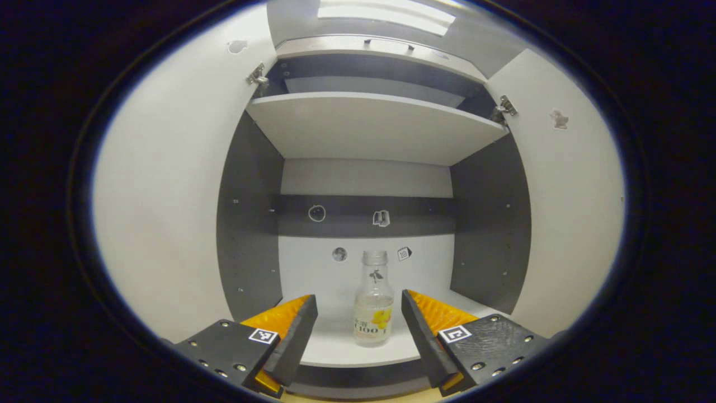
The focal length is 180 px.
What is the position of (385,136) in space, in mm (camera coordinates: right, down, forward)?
(61, -166, 359)

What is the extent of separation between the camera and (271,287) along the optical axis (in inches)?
13.81

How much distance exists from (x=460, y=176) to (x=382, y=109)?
34.6 cm

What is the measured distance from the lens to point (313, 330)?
10.86 inches

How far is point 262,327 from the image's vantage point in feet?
0.269

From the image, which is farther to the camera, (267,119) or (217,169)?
(267,119)

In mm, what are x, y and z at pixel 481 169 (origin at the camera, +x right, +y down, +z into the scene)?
(318, -98, 369)

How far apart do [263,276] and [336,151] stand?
0.385 meters

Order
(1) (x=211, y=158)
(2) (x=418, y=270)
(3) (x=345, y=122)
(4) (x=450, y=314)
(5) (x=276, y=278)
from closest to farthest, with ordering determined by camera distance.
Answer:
(4) (x=450, y=314)
(1) (x=211, y=158)
(3) (x=345, y=122)
(5) (x=276, y=278)
(2) (x=418, y=270)

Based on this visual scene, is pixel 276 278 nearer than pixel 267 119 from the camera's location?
No

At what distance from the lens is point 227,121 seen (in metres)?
0.160

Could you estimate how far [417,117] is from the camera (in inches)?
10.91

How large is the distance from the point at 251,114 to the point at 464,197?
1.851ft

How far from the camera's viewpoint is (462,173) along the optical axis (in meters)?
0.457

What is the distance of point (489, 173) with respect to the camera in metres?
0.340

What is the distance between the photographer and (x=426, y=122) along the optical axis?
0.291 m

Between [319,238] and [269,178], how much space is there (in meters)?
0.213
